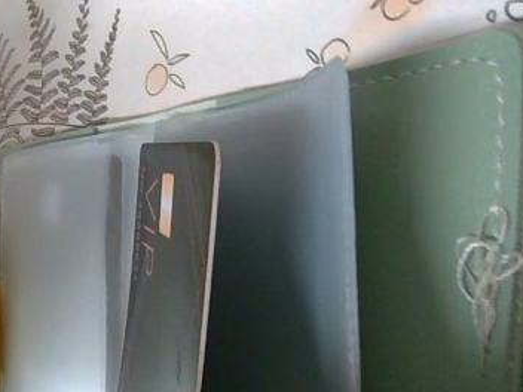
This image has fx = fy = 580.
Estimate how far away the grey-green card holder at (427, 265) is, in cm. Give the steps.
Physical size ≈ 2.5 cm
Opposite edges: (359, 322), (522, 316)
Size in the image = √((522 − 359)² + (322 − 316)²) = 163 px
Depth = focal length × physical size ÷ size in the image = 580 × 2.5 ÷ 163 = 8.9 cm
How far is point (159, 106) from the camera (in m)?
0.141
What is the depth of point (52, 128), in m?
0.182
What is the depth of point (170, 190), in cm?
10.9
